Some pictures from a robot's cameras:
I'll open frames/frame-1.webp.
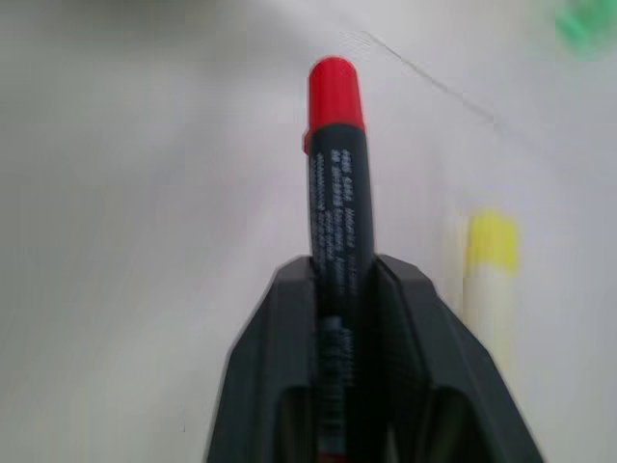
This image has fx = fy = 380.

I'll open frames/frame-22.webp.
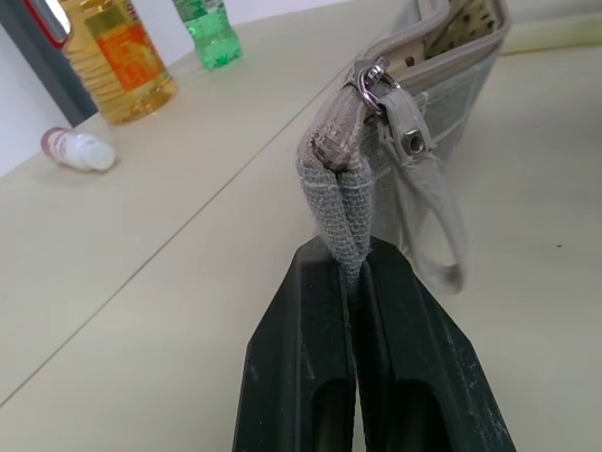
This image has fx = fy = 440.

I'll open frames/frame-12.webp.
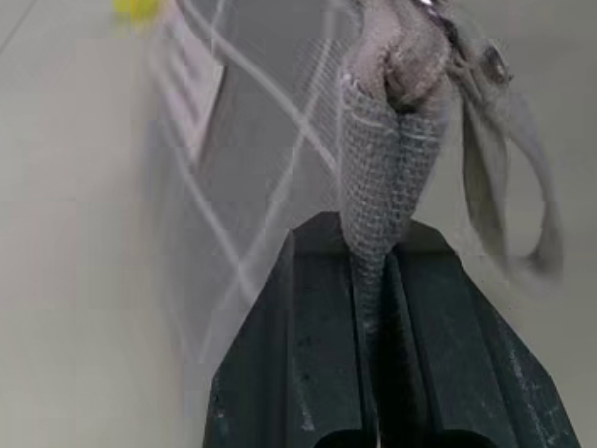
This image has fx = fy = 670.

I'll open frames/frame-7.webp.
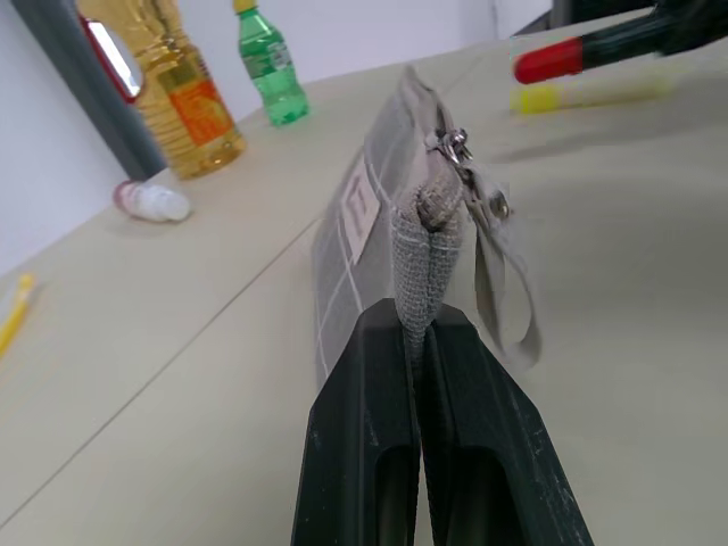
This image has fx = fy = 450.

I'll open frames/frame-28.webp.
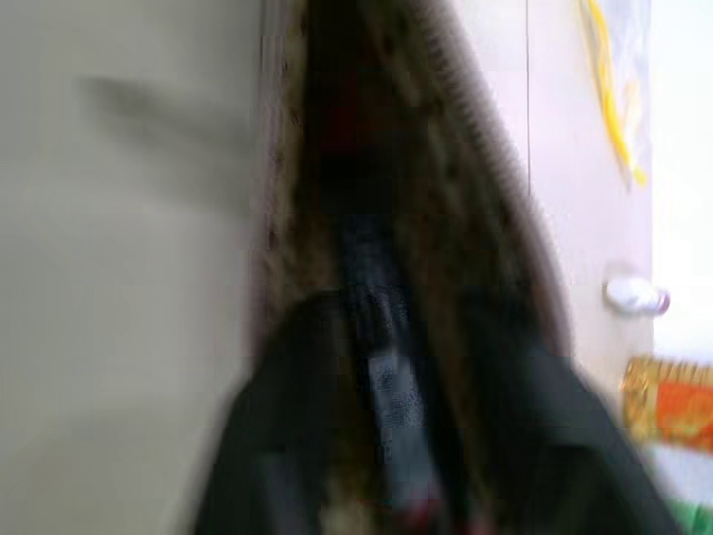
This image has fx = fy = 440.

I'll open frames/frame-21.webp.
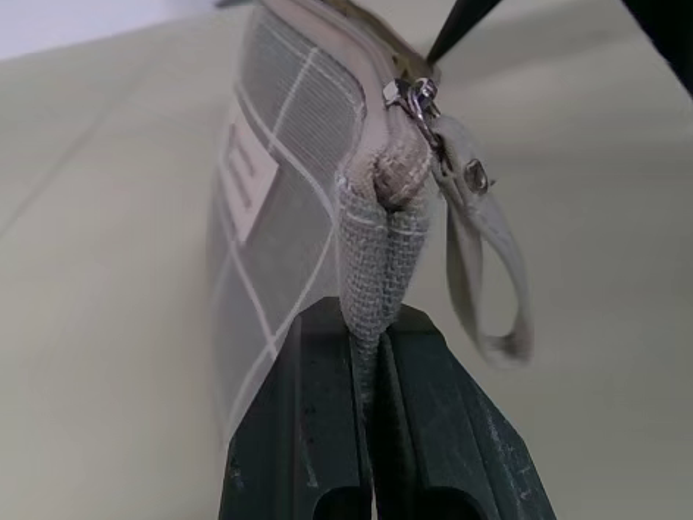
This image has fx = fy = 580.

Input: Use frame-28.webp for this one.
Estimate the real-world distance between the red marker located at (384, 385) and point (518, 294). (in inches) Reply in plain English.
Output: The estimated distance from point (518, 294) to the red marker located at (384, 385) is 1.6 inches.
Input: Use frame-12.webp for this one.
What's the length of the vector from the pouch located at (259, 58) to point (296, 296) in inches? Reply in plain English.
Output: Measured in 3D, the distance from the pouch located at (259, 58) to point (296, 296) is 3.5 inches.
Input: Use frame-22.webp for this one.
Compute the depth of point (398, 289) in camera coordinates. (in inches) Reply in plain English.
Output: The camera is separated from point (398, 289) by 2.8 inches.
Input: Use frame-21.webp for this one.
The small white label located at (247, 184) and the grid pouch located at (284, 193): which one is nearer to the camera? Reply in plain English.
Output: In the depth comparison of the small white label located at (247, 184) and the grid pouch located at (284, 193), the closer one is the grid pouch.
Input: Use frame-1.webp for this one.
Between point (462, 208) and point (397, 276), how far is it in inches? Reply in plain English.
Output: The estimated distance from point (462, 208) to point (397, 276) is 6.5 inches.
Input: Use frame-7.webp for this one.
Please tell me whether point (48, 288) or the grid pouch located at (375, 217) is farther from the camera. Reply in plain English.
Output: Of point (48, 288) and the grid pouch located at (375, 217), the camera is farther from point (48, 288).
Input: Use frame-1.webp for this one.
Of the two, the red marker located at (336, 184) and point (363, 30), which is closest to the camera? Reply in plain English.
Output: Of the red marker located at (336, 184) and point (363, 30), the camera is closer to the red marker located at (336, 184).
